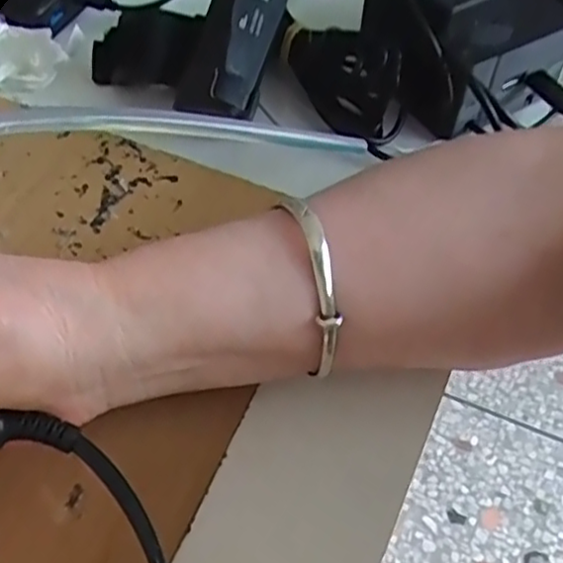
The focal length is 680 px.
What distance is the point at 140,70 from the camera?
12.97 inches

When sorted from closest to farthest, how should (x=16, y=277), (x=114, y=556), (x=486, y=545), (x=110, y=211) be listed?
(x=16, y=277), (x=114, y=556), (x=110, y=211), (x=486, y=545)

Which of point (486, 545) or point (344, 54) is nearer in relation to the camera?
point (344, 54)

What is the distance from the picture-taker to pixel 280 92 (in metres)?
0.342

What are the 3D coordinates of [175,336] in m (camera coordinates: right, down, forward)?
(-0.032, 0.017, 0.207)

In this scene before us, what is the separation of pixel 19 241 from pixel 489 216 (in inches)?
7.31

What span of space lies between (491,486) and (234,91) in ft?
2.919

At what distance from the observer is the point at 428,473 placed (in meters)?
1.040

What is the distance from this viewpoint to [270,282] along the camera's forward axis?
0.694ft

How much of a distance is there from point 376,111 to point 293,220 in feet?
0.415

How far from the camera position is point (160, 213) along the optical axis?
29.1 centimetres

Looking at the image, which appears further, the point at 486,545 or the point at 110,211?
the point at 486,545

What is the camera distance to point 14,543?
21.5cm

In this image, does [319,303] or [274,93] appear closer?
[319,303]

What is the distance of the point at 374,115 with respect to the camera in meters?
0.325

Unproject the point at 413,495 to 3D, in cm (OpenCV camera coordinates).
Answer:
(19.4, 31.6, 102.0)

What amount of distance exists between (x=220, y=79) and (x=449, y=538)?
860 millimetres

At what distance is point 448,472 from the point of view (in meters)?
1.041

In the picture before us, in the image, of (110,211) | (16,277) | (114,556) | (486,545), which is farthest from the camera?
(486,545)

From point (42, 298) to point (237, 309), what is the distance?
0.057 meters

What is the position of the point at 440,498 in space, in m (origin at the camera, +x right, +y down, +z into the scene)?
(0.234, 0.318, 1.016)

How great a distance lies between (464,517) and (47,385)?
0.922 m

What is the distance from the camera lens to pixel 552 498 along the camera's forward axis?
101.9cm
